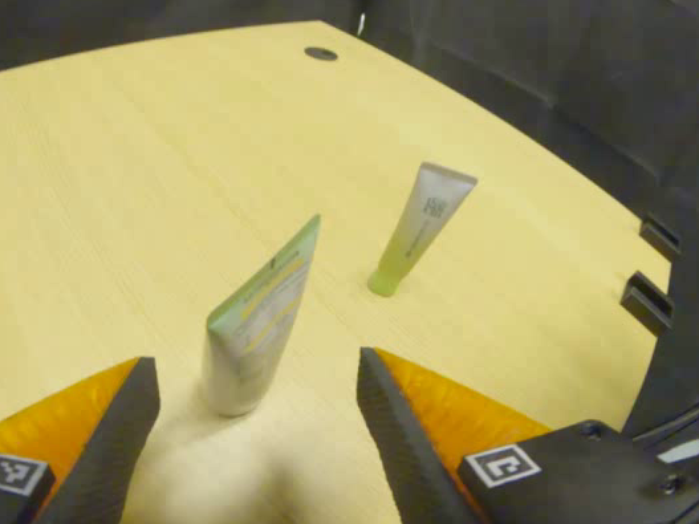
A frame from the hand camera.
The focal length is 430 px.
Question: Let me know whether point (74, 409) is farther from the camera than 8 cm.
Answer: yes

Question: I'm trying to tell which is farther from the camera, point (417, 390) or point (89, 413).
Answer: Point (417, 390) is deeper.

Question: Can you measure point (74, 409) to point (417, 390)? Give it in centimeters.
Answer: They're about 10.6 cm apart.

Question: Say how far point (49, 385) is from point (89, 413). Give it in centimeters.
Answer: Somewhere around 15.2 cm.

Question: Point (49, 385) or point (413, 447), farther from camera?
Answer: I think point (49, 385).

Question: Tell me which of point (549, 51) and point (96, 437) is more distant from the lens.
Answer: It would be point (549, 51).

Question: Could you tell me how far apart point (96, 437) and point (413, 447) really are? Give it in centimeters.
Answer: Somewhere around 8.4 cm.

